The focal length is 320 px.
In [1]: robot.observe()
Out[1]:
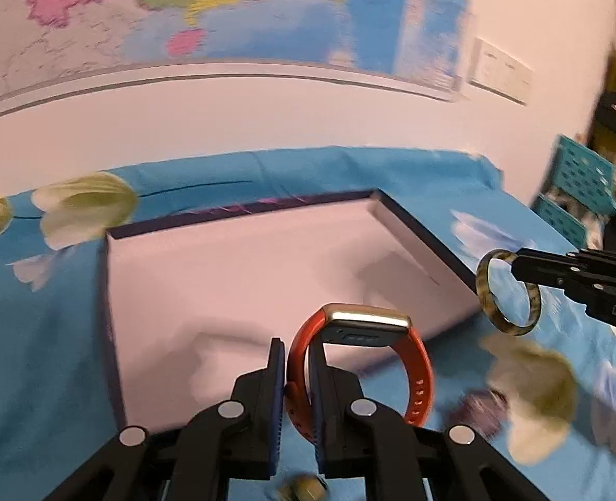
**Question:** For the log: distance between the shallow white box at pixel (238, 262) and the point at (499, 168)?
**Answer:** 673 mm

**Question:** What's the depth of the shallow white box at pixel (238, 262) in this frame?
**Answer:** 276 mm

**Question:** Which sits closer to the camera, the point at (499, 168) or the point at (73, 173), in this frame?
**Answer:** the point at (73, 173)

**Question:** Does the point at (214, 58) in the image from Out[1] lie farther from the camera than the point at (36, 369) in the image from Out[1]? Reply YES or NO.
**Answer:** YES

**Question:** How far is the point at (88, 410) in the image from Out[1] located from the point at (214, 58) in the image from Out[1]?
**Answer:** 330 mm

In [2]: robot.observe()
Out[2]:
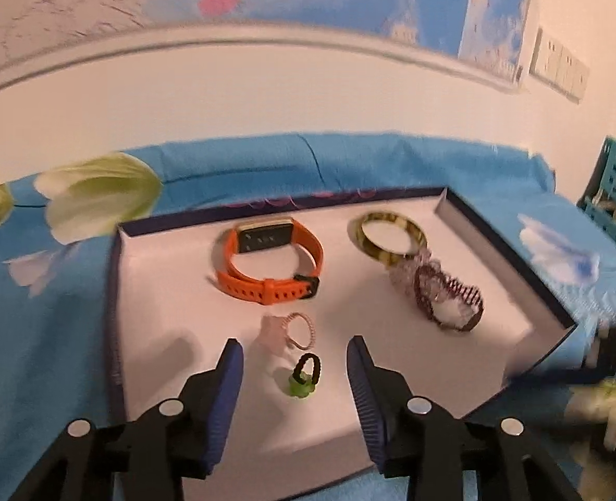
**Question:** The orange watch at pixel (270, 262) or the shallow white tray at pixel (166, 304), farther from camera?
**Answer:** the orange watch

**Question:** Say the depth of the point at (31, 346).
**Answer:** 138 mm

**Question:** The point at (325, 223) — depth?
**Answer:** 260 mm

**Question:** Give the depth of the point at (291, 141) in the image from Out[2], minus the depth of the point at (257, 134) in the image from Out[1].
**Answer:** -61 mm

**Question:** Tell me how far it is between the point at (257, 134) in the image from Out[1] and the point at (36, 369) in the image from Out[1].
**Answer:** 328 mm

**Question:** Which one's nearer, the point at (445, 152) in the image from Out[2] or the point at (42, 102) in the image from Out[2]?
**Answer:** the point at (42, 102) in the image from Out[2]

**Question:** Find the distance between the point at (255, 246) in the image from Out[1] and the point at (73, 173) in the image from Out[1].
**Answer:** 220 mm

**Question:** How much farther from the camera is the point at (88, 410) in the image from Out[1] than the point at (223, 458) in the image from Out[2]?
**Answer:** 24 mm

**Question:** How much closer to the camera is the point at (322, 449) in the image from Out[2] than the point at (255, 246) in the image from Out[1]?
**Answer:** 163 mm

